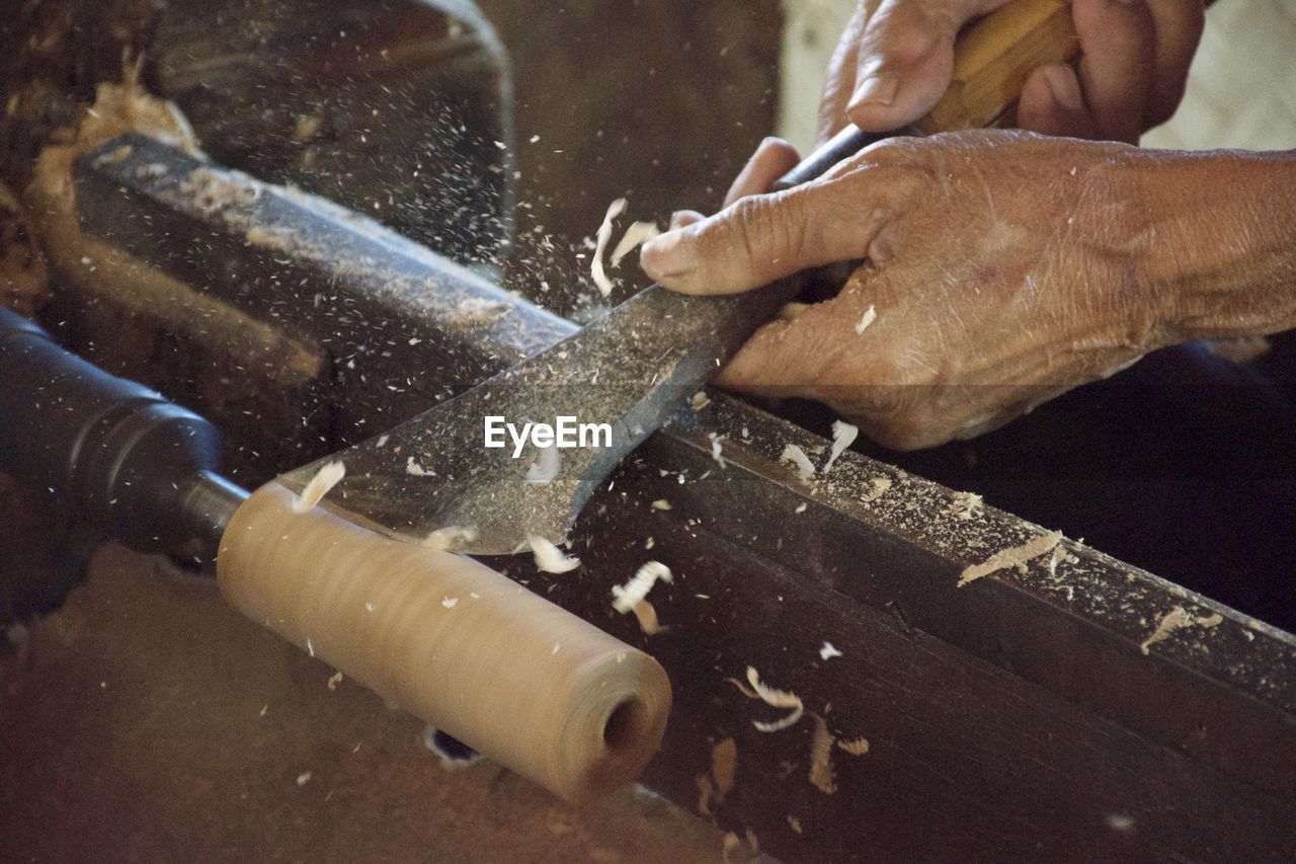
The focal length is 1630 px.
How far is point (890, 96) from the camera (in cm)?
67.7
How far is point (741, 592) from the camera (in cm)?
58.3
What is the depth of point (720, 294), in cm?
61.1
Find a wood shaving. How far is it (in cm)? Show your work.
Location: (1011, 557)
Edges: (959, 580), (1060, 536)
Size in the image = √((1060 - 959)² + (580 - 536)²) = 110 px
True size ≈ 3.6 cm
Distance = focal length · true size / size in the image = 1630 · 3.6 / 110 = 53.3 cm
